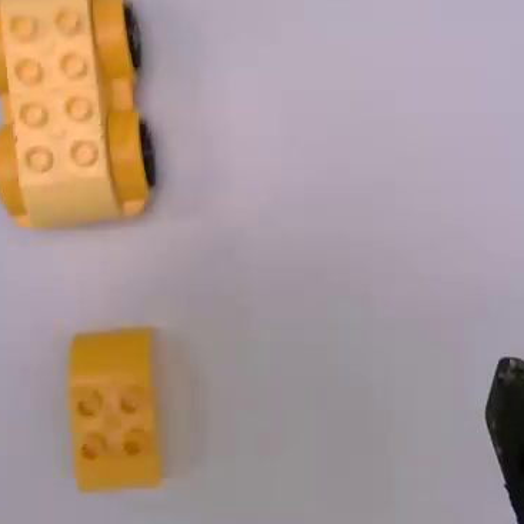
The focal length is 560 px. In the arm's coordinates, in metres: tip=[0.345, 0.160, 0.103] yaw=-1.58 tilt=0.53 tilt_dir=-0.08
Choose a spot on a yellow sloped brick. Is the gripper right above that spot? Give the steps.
Yellow sloped brick: at (116, 410)
Spot straight below the gripper: (206, 298)
Offset right in the picture: about -0.034 m
Offset up in the picture: about -0.038 m
Picture right, in the arm's axes = (cos(yaw), sin(yaw)) = (cos(-1.58), sin(-1.58)) = (-0.009, -1.000)
Picture up, in the arm's axes = (-sin(yaw), cos(yaw)) = (1.000, -0.009)
Move = offset right * picture right + offset up * picture up = -0.034 * (-0.009, -1.000) + (-0.038) * (1.000, -0.009) = (-0.038, 0.034) m
New position = tip + move = (0.345, 0.160) + (-0.038, 0.034) = (0.307, 0.194) m
Distance to move = sqrt((-0.038)^2 + 0.034^2) = 0.051 m
Lined up (within 0.02 m)? 0.051 >= 0.02, so no
